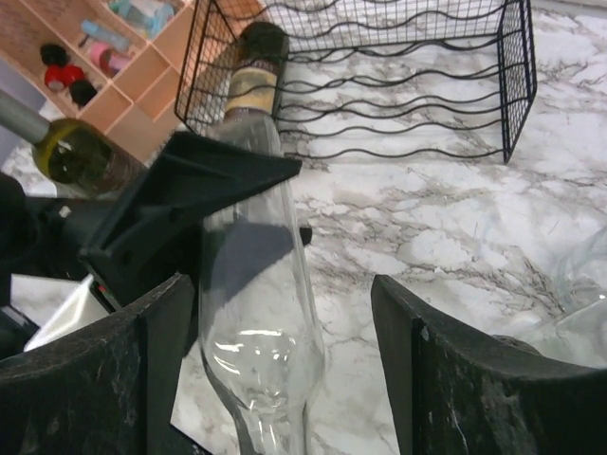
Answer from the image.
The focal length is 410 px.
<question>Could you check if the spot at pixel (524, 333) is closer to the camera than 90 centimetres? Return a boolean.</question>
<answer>true</answer>
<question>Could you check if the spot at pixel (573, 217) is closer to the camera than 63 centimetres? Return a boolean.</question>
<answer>true</answer>
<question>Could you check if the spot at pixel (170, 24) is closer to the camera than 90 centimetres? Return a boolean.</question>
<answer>true</answer>
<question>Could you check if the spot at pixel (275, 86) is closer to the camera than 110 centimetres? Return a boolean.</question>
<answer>true</answer>
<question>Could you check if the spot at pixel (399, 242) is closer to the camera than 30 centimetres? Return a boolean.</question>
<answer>false</answer>
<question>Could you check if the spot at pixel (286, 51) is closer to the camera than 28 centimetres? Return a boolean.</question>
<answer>false</answer>
